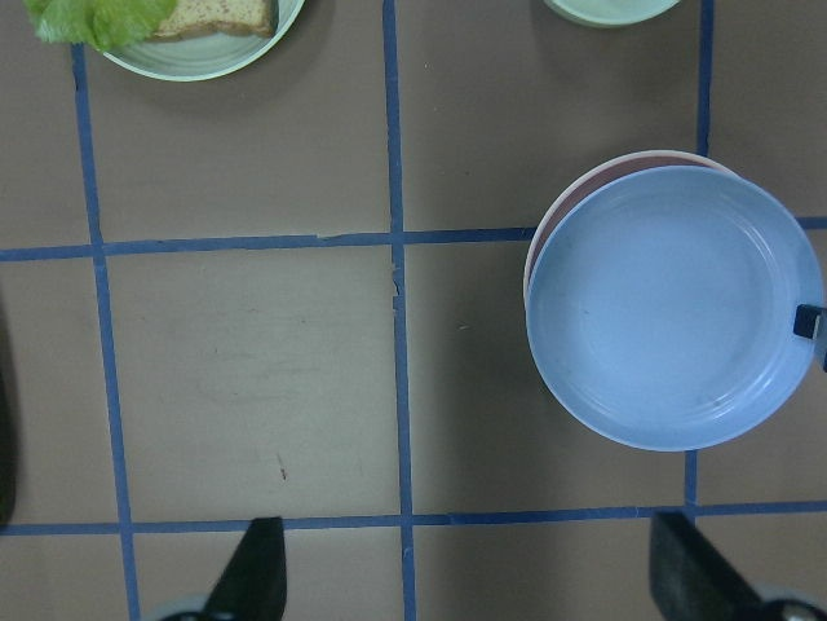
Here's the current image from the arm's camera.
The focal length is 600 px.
<question>How much reach is still needed along the approach axis to get level with the cream-white plate @ [211, 57] (centimetres)? Leave out the unit.</question>
<answer>31.4</answer>
<question>Give the straight-line distance between the light blue plate @ [669, 283] and the tool tip. Report lengths in centimetres. Leave out the unit.</question>
<answer>37.2</answer>
<question>alignment move for the cream-white plate @ [211, 57] (centimetres)?</question>
<answer>16.9 to the left and 21.5 up</answer>
